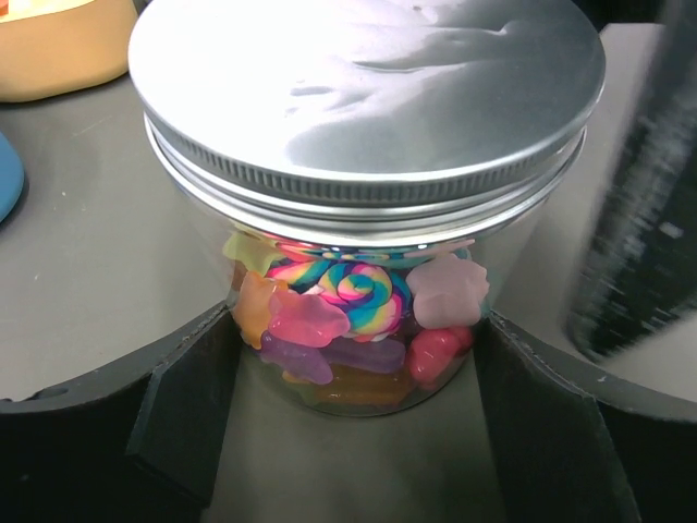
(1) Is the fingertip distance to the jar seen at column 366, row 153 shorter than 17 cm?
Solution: Yes
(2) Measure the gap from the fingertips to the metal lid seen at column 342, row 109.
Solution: 3.7 in
